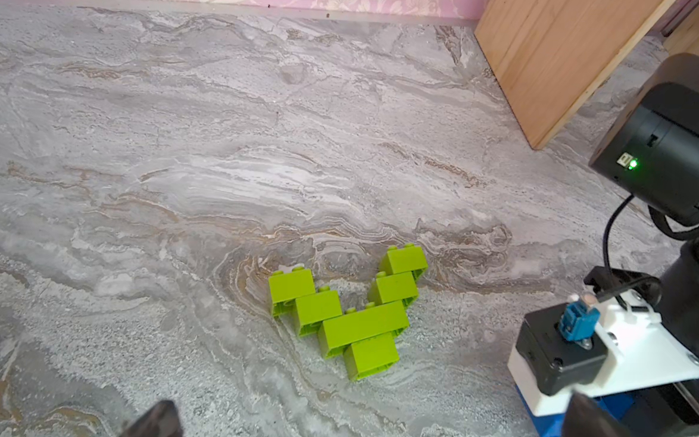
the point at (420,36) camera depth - 52.7 cm
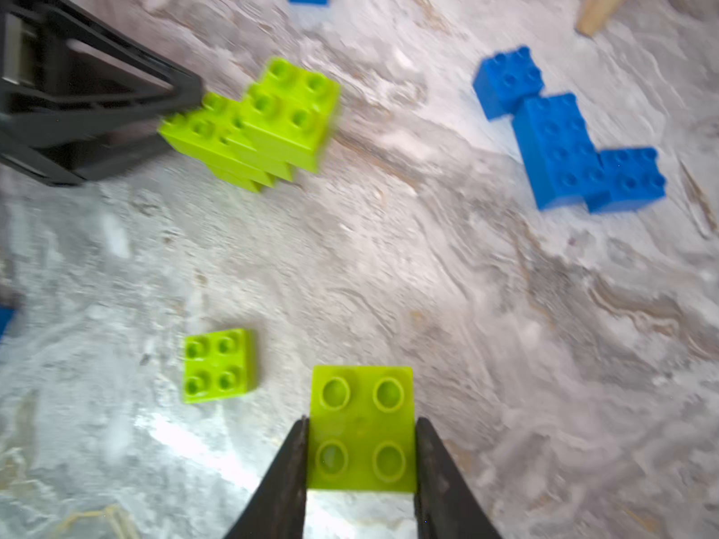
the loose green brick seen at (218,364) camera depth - 15.7 cm
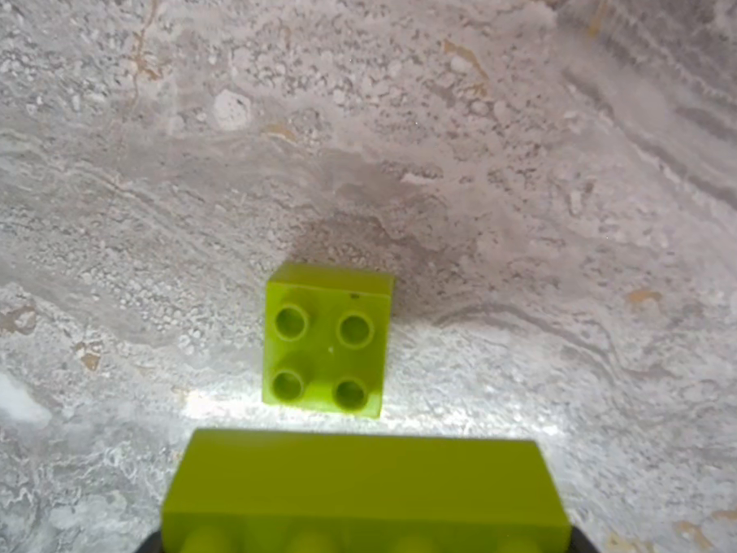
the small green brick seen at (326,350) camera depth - 14.0 cm
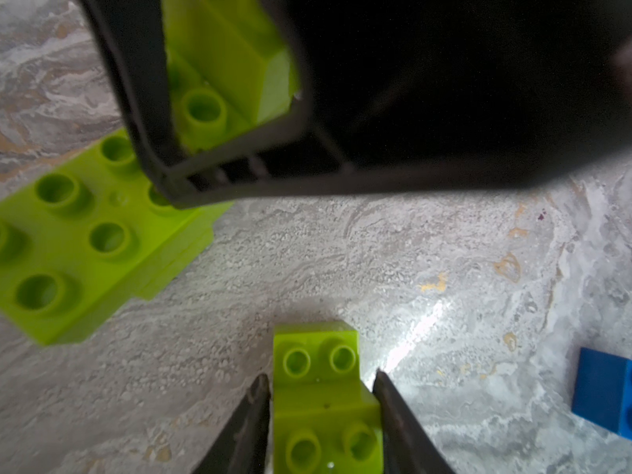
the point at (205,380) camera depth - 10.8 cm
